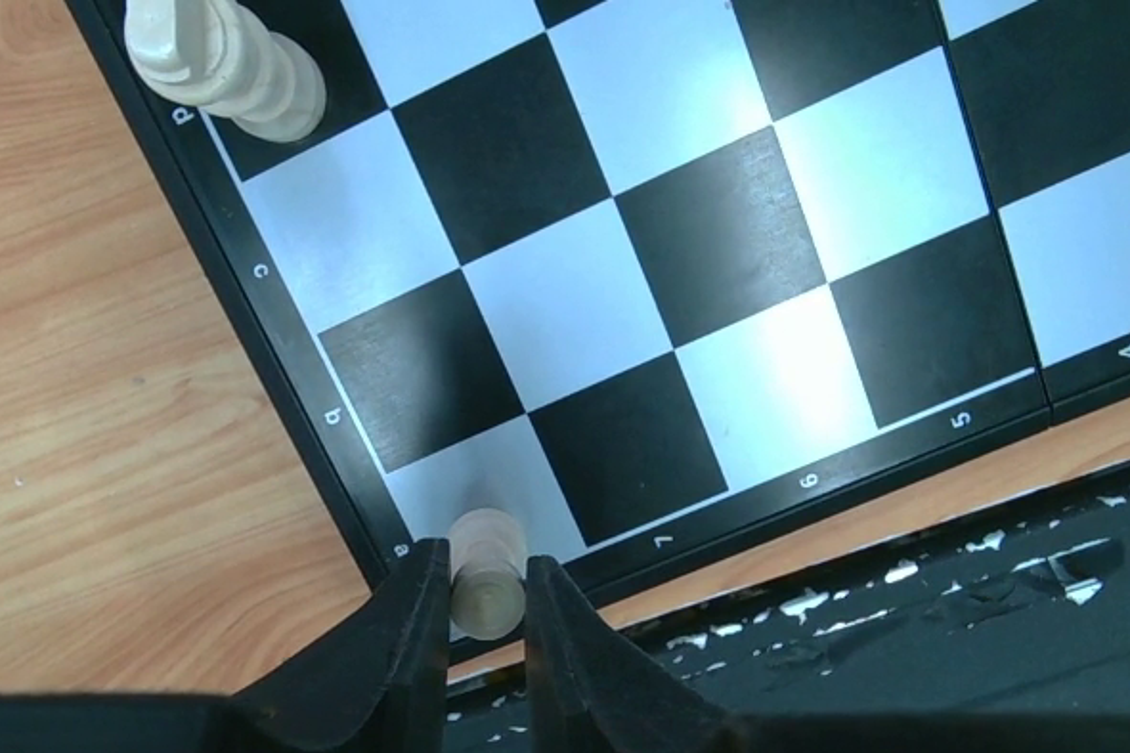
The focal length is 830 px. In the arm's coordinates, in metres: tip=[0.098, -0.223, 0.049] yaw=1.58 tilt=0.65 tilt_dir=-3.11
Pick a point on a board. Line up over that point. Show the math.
Board: at (673, 266)
Where the gripper would land: (484, 569)
Offset right in the picture ≈ 0.034 m
Offset up in the picture ≈ 0.054 m
Picture right, in the arm's axes = (cos(yaw), sin(yaw)) = (cos(1.58), sin(1.58)) = (-0.009, 1.000)
Picture up, in the arm's axes = (-sin(yaw), cos(yaw)) = (-1.000, -0.009)
Move = offset right * picture right + offset up * picture up = 0.034 * (-0.009, 1.000) + 0.054 * (-1.000, -0.009) = (-0.054, 0.034) m
Target = tip + move = (0.098, -0.223) + (-0.054, 0.034) = (0.044, -0.189) m
Distance to move = sqrt((-0.054)^2 + 0.034^2) = 0.064 m
Lined up already (within 0.02 m)? 0.064 >= 0.02, so no
